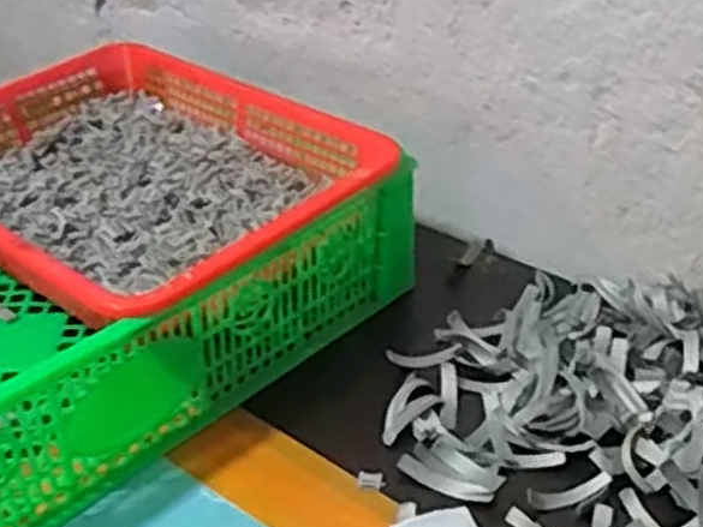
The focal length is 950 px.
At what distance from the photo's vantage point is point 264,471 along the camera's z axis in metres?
0.53

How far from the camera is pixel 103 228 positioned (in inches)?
25.74

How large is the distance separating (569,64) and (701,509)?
29.6 cm

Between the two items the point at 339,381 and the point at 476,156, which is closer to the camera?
the point at 339,381

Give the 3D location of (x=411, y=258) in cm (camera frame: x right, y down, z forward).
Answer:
(4.2, -0.3, 67.0)

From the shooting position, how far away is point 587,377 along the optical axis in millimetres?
564

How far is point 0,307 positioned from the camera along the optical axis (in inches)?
24.91

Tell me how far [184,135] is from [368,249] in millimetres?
174

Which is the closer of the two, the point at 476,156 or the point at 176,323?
the point at 176,323

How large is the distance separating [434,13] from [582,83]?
11.7 centimetres

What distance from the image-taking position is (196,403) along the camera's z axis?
55.8cm

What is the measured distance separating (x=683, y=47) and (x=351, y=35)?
0.26m

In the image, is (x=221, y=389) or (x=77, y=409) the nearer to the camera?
(x=77, y=409)

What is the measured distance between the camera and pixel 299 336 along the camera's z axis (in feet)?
2.01

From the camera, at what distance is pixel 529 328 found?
602 mm

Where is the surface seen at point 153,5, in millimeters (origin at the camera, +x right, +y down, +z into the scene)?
(-175, -227, 864)

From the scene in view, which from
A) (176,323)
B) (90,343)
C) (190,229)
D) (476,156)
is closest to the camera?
(90,343)

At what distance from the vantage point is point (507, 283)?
680mm

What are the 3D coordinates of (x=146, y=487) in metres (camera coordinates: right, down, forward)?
(-0.111, 0.122, 0.512)

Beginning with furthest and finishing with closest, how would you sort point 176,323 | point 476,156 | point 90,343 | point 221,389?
point 476,156 → point 221,389 → point 176,323 → point 90,343

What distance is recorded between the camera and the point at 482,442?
1.773 ft

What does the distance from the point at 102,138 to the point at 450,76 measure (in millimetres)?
260

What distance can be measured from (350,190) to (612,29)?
19.2 centimetres
